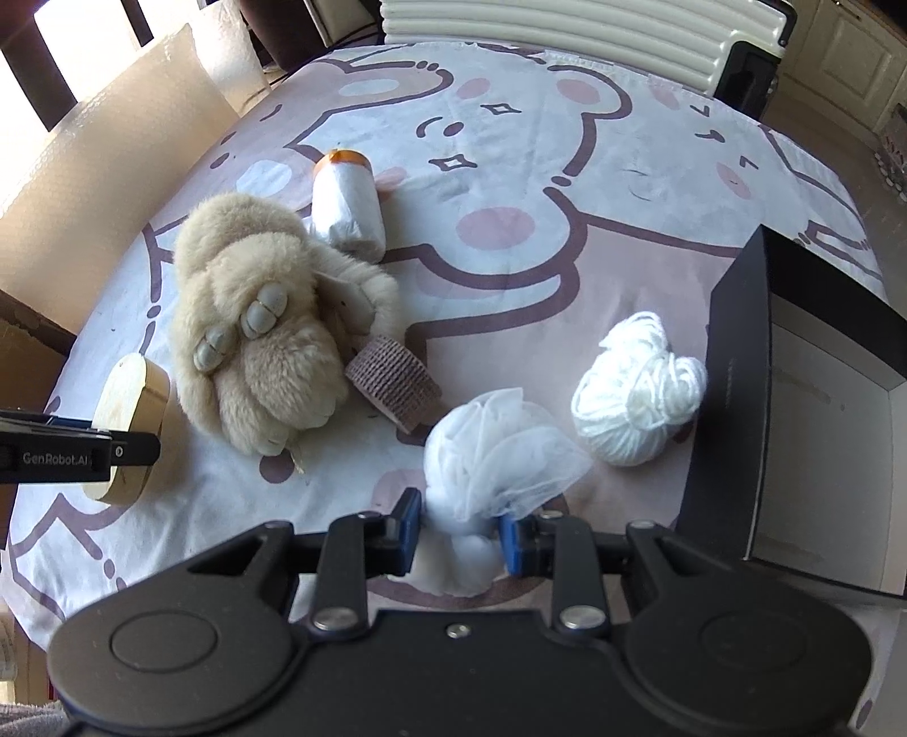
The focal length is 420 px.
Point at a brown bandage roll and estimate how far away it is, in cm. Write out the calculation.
Position in the image: (393, 382)
Edge pixels: (361, 348), (428, 414)
Apparent size = √((428 - 361)² + (414 - 348)²) = 94 px
Physical size ≈ 4.2 cm
Depth = focal length · physical size / apparent size = 420 · 4.2 / 94 = 18.8 cm
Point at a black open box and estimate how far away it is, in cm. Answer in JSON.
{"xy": [794, 397], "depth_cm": 20.8}
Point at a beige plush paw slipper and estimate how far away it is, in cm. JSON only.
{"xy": [261, 323], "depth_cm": 17.3}
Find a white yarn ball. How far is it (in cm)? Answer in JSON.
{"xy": [640, 390], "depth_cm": 17.2}
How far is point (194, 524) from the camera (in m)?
0.196
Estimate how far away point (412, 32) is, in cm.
38.3
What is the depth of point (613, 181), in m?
0.278
